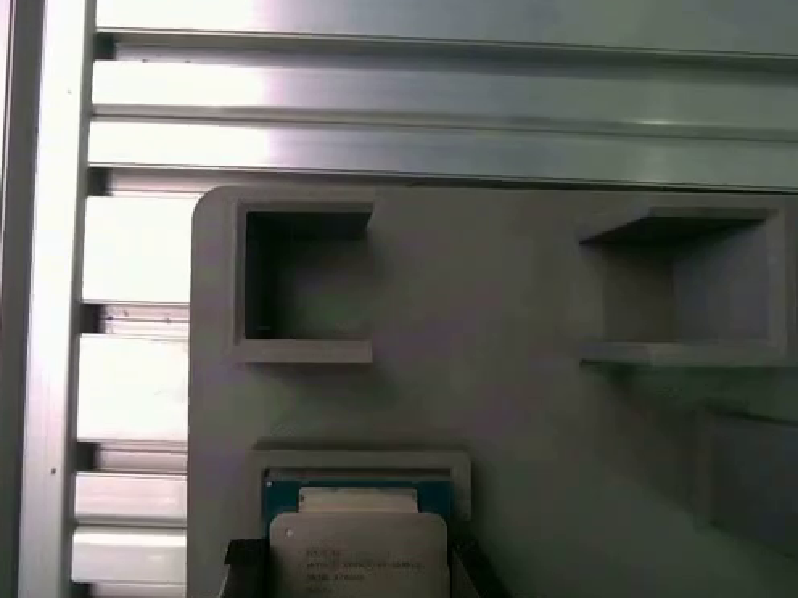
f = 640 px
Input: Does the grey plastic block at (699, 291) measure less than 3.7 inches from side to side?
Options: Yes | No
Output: Yes
